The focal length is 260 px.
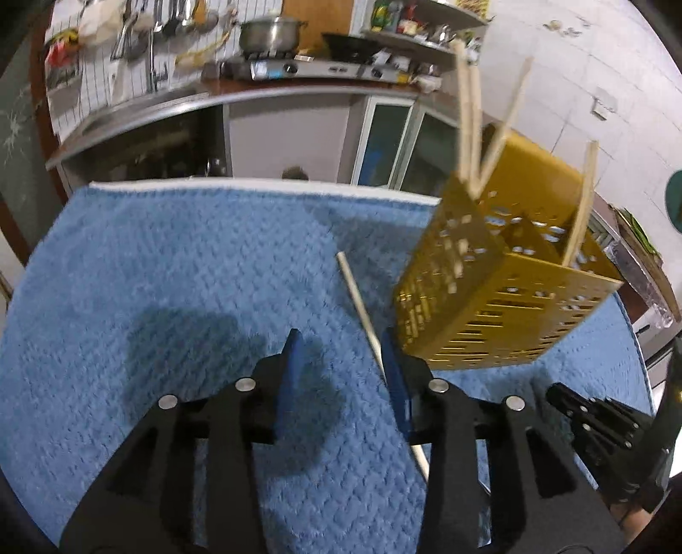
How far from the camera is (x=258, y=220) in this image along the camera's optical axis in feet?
0.870

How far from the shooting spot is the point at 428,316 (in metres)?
0.158

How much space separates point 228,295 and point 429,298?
154 millimetres

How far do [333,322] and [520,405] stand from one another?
15.6cm

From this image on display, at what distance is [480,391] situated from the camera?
0.593ft

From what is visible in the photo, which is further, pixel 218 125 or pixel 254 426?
pixel 218 125

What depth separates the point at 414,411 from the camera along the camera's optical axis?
70 mm

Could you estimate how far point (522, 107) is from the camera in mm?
1026

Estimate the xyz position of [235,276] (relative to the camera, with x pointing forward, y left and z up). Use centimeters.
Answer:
(21.5, 9.1, -0.4)

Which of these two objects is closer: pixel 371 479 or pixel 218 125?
pixel 371 479

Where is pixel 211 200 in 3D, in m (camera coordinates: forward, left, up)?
(0.275, 0.151, 0.084)

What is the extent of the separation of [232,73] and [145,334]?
1085 millimetres

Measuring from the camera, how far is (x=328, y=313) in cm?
20.9

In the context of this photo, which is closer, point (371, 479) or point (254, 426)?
point (254, 426)

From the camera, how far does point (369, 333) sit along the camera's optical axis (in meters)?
0.202

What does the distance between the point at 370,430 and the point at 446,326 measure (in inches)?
3.45

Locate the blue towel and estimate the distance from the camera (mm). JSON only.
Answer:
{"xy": [192, 277], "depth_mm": 206}

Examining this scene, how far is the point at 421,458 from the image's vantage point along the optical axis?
0.142m
